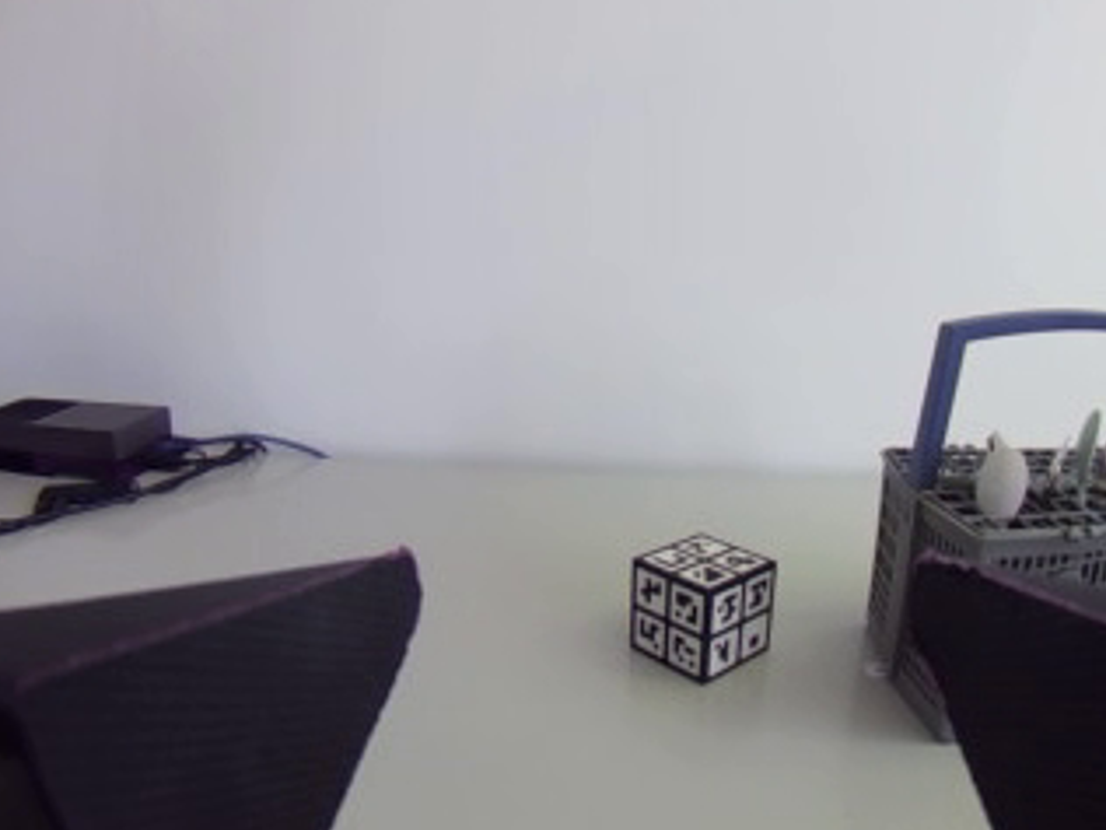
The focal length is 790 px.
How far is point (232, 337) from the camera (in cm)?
78.7
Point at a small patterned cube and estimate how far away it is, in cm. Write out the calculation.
Position in the image: (705, 583)
Edge pixels: (630, 600), (769, 616)
Size in the image = √((769 - 630)² + (616 - 600)²) = 140 px
Real size ≈ 8.2 cm
Depth = focal length · real size / size in the image = 790 · 8.2 / 140 = 46.3 cm
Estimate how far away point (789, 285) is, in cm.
78.6
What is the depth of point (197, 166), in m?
0.75
